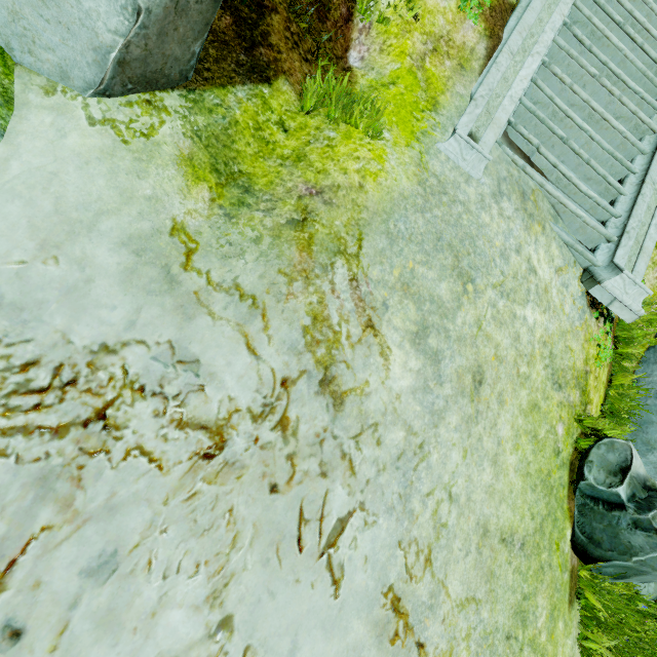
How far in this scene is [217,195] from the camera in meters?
2.42

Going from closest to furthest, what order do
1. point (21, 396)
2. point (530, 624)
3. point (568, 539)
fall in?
point (21, 396)
point (530, 624)
point (568, 539)

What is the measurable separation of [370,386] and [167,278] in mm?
1616

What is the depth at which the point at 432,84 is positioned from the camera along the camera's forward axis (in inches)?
145

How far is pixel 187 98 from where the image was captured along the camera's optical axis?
2420mm

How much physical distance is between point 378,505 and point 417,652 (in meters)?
1.07

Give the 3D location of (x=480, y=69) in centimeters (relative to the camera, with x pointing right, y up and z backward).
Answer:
(187, 318, -404)

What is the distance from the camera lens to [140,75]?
2.17 meters

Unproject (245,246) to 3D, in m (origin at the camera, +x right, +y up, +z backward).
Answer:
(-0.60, 0.59, -2.39)

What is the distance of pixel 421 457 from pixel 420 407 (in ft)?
1.27

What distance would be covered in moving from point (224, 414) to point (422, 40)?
4503mm

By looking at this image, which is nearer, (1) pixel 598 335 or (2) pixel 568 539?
(2) pixel 568 539

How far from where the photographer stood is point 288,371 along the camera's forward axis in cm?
230

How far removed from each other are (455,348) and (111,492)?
8.87ft

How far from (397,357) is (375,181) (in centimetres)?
153

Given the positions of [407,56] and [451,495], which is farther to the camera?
[407,56]

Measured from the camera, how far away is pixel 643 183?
14.3 feet

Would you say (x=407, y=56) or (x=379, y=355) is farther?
(x=407, y=56)

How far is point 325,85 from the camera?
8.92 feet

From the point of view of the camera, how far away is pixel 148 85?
89.1 inches

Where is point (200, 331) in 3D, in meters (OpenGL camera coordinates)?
(-0.85, -0.02, -2.19)

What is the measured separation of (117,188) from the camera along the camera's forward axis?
2148 millimetres

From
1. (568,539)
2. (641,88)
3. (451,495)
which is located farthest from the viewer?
(641,88)
